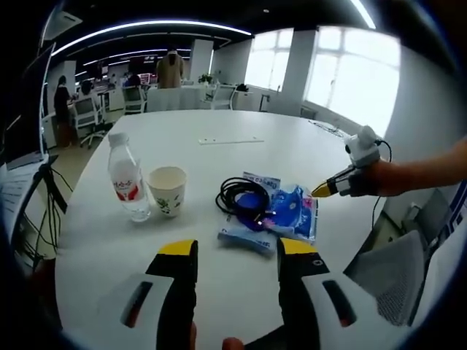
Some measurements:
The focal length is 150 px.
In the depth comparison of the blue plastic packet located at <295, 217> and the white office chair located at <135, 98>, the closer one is the blue plastic packet.
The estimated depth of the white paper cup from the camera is 0.27 m.
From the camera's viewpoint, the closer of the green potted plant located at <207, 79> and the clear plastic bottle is the clear plastic bottle.
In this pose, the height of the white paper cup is 0.08 m.
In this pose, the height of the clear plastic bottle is 0.17 m.
